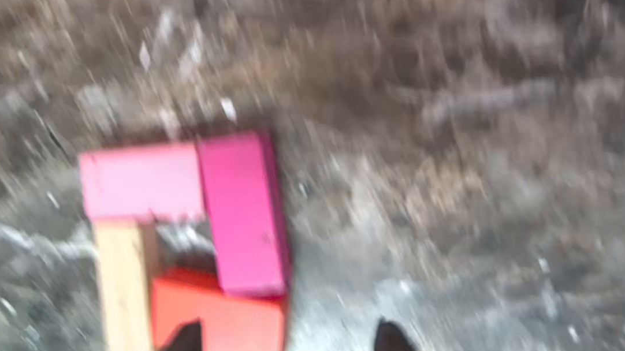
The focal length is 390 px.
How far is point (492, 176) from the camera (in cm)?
15.1
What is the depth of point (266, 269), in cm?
16.1
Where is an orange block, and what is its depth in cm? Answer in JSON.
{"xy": [241, 324], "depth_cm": 16.4}
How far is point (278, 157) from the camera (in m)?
0.173
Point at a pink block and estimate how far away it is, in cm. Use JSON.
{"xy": [237, 159], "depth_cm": 16.2}
